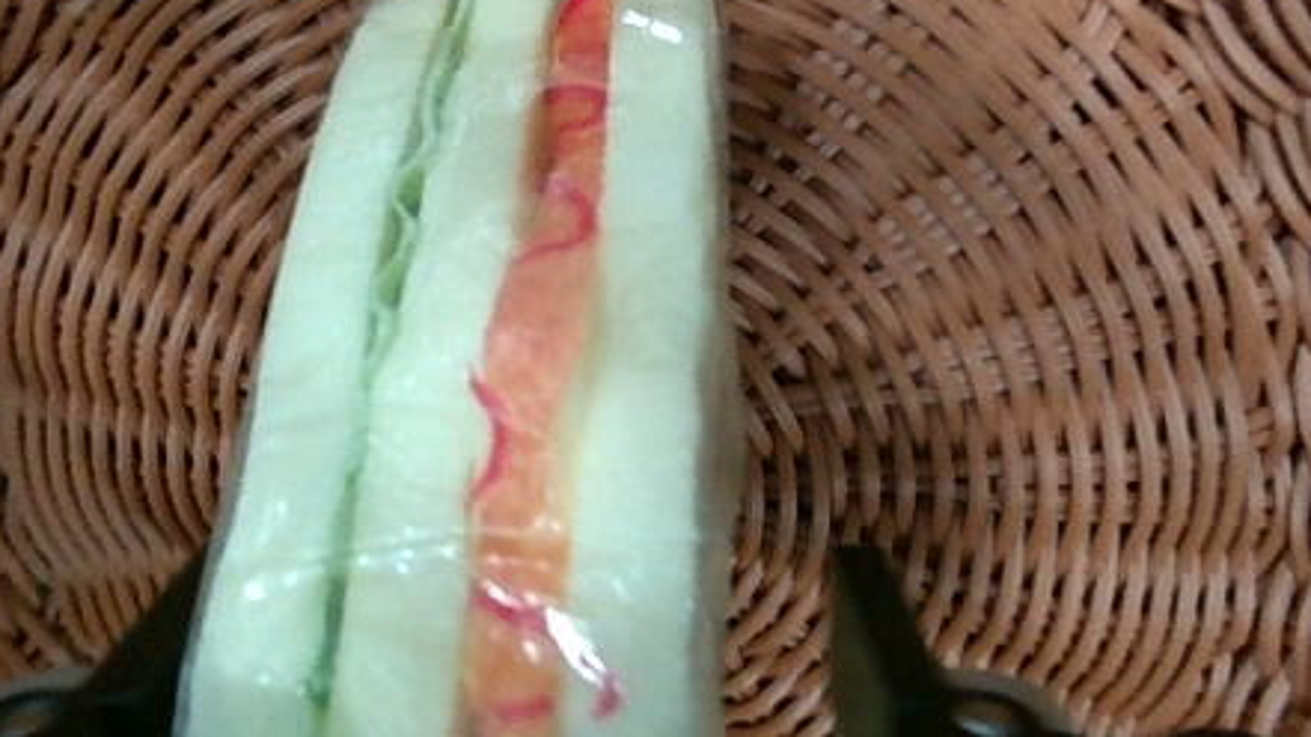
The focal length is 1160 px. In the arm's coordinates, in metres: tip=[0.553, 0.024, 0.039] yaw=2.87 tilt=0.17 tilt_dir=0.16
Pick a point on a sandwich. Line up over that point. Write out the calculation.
Sandwich: at (468, 462)
Spot straight below the gripper: (586, 494)
Gap right in the image ~ 0.004 m
Gap up in the image ~ 0.039 m
Image right, in the arm's axes = (cos(yaw), sin(yaw)) = (cos(2.87), sin(2.87)) = (-0.963, 0.268)
Image up, in the arm's axes = (-sin(yaw), cos(yaw)) = (-0.268, -0.963)
Move = gap right * image right + gap up * image up = 0.004 * (-0.963, 0.268) + 0.039 * (-0.268, -0.963) = (-0.014, -0.036) m
New position = tip + move = (0.553, 0.024) + (-0.014, -0.036) = (0.539, -0.012) m
Length of the move = sqrt((-0.014)**2 + (-0.036)**2) = 0.039 m
Lined up already (within 0.02 m)? 0.039 >= 0.02, so no
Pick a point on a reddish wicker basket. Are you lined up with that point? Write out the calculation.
Reddish wicker basket: at (1080, 224)
Spot straight below the gripper: (586, 494)
Gap right in the image ~ 0.073 m
Gap up in the image ~ 0.048 m
Image right, in the arm's axes = (cos(yaw), sin(yaw)) = (cos(2.87), sin(2.87)) = (-0.963, 0.268)
Image up, in the arm's axes = (-sin(yaw), cos(yaw)) = (-0.268, -0.963)
Move = gap right * image right + gap up * image up = 0.073 * (-0.963, 0.268) + 0.048 * (-0.268, -0.963) = (-0.083, -0.027) m
New position = tip + move = (0.553, 0.024) + (-0.083, -0.027) = (0.470, -0.003) m
Length of the move = sqrt((-0.083)**2 + (-0.027)**2) = 0.087 m
Lined up (within 0.02 m)? 0.087 >= 0.02, so no
